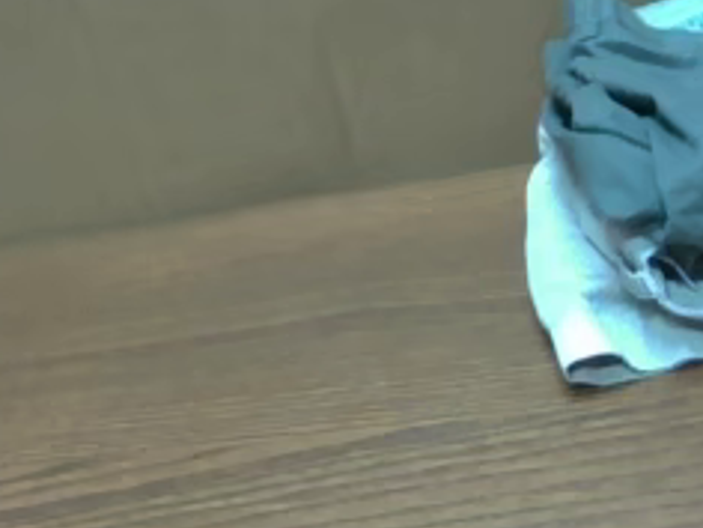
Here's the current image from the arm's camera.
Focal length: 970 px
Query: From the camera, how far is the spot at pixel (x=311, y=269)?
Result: 56.4 cm
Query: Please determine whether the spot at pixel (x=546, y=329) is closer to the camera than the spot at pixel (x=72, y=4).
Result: yes
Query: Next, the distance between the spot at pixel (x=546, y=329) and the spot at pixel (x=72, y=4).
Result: 38.1 cm
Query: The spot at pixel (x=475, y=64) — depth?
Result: 62.5 cm
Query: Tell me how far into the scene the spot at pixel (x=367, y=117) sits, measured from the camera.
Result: 64.7 cm
